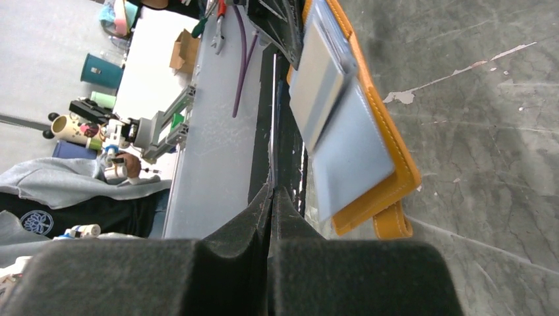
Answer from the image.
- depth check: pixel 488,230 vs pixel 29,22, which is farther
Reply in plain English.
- Between pixel 488,230 and pixel 29,22, the object deeper in the scene is pixel 29,22.
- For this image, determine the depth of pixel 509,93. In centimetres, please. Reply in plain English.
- Seen from the camera, pixel 509,93 lies at a depth of 18.7cm.
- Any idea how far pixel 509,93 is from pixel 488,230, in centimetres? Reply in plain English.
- Going straight from pixel 509,93 to pixel 488,230 covers 9.1cm.
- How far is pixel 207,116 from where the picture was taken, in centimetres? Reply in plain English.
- Pixel 207,116 lies at roughly 67.8cm from the camera.
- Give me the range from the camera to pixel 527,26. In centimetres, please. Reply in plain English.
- Pixel 527,26 appears at a camera distance of 18.8cm.
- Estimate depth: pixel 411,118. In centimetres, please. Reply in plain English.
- Seen from the camera, pixel 411,118 lies at a depth of 24.1cm.
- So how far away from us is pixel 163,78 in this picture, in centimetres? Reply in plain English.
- The camera sees pixel 163,78 at a depth of 260.4cm.
